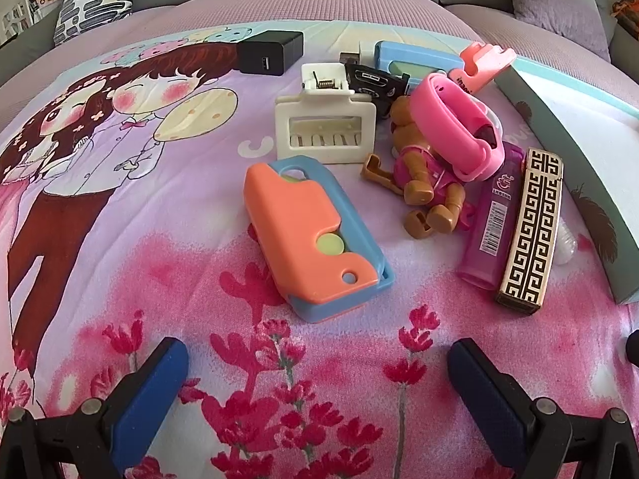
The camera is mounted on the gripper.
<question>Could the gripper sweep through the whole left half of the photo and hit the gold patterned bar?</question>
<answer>no</answer>
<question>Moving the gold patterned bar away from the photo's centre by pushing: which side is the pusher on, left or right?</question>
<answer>left</answer>
